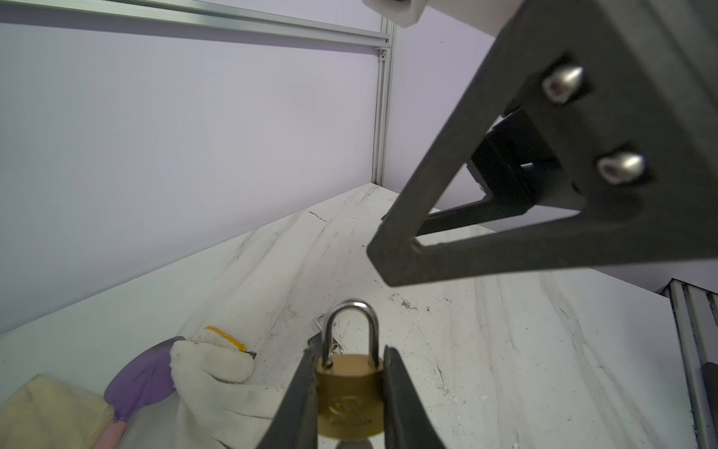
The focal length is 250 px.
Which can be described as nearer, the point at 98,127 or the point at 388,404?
the point at 388,404

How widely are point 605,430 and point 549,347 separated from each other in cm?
9.5

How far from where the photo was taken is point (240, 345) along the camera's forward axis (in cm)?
34.2

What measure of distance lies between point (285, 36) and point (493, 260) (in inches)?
24.04

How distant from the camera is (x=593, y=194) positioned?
62mm

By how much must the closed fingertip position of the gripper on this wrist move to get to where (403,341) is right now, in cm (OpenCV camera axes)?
(7.4, 11.1, 27.0)

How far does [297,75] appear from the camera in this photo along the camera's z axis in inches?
22.53

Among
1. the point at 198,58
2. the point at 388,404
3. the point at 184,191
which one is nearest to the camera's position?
the point at 388,404

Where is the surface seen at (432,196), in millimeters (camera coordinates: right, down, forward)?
(23, -7, 72)

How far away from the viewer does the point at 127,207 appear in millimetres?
433

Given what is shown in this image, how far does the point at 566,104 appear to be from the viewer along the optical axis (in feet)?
0.190

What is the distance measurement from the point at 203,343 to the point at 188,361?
26mm

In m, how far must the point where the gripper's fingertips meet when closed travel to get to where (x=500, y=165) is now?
0.124

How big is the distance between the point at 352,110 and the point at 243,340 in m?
0.607

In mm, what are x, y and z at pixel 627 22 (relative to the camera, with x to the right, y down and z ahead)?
(52, -35, 47)

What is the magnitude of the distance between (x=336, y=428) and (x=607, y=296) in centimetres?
60.9

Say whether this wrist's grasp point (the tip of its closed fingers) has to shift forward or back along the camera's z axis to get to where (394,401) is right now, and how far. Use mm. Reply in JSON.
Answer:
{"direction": "back", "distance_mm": 30}

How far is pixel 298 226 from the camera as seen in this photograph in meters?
0.615

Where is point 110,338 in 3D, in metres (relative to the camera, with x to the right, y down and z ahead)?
(-0.340, 0.154, 0.354)

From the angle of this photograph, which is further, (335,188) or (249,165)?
(335,188)

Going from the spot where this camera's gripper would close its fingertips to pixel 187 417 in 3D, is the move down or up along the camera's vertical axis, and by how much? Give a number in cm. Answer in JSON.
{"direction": "down", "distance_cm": 14.1}

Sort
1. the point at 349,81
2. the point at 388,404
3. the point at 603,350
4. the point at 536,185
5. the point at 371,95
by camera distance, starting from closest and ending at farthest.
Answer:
the point at 388,404, the point at 536,185, the point at 603,350, the point at 349,81, the point at 371,95

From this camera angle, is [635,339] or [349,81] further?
[349,81]

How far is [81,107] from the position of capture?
1.173ft

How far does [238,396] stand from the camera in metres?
0.290

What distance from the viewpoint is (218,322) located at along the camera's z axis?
383 mm

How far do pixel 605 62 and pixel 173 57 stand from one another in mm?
541
